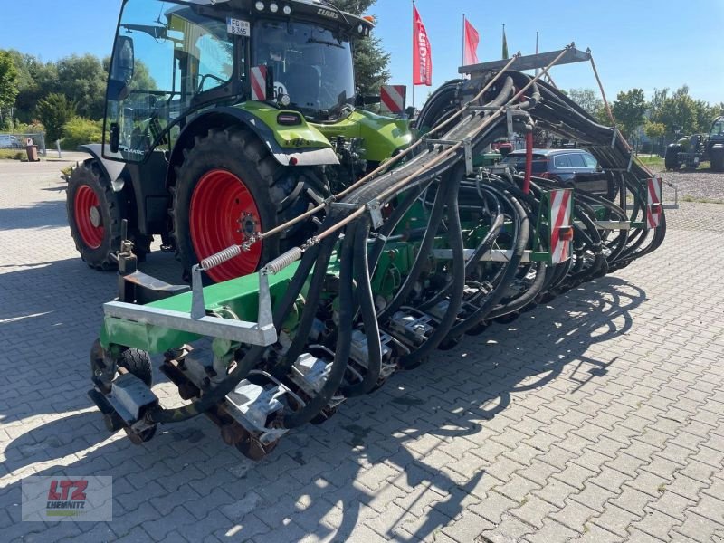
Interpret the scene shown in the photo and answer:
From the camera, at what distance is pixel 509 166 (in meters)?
4.71

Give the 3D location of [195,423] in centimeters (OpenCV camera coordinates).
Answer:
(-90, 82, 312)

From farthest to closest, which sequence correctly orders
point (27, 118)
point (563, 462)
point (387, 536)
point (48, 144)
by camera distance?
point (27, 118)
point (48, 144)
point (563, 462)
point (387, 536)

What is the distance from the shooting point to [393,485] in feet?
8.49

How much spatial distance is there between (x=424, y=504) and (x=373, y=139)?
131 inches

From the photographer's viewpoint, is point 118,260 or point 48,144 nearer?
point 118,260

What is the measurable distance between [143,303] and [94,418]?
0.76 meters

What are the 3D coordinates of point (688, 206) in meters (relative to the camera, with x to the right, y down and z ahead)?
(7.29, -1.44, 12.86)

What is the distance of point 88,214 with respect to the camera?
6.40 meters

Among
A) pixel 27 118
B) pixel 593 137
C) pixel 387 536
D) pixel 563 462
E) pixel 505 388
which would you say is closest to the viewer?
pixel 387 536

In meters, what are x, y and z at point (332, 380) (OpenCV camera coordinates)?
(-0.13, 0.47, 2.46)

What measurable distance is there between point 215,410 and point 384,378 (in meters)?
0.84

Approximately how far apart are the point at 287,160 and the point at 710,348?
10.9 ft

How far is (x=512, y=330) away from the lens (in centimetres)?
448

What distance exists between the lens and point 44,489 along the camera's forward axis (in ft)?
8.43

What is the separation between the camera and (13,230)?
894 cm

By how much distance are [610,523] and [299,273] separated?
1.68m

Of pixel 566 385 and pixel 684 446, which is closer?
pixel 684 446

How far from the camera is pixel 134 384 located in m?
2.79

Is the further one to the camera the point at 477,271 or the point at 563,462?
the point at 477,271

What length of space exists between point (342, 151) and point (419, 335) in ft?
7.29

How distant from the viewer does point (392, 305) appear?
328 cm

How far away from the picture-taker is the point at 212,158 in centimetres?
427
